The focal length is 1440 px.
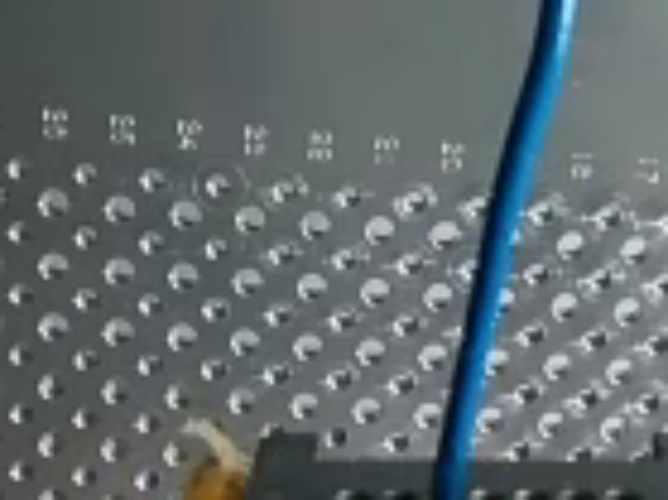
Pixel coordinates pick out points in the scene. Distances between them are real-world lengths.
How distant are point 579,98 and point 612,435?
0.111 metres

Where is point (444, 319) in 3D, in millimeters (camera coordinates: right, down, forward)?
(35, 22, 454)

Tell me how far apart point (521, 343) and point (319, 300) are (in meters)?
0.065

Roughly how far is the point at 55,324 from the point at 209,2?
114mm

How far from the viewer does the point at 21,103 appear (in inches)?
17.57

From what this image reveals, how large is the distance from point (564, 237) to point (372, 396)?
0.263 feet

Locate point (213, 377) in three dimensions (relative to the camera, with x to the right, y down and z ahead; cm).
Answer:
(-3.8, 4.1, 46.7)

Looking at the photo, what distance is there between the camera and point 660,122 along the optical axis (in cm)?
43.2

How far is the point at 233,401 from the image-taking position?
467 mm

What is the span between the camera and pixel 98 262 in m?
0.457

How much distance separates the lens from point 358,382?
46.2cm

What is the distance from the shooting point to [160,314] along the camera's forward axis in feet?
1.512

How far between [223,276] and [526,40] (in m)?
0.119

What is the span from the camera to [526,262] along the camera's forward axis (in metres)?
0.446

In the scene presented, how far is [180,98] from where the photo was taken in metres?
0.442

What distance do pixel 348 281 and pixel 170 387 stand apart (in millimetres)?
67

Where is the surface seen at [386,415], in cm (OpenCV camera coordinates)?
(1.7, 5.3, 46.4)

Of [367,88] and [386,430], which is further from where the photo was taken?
[386,430]

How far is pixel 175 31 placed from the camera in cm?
43.7
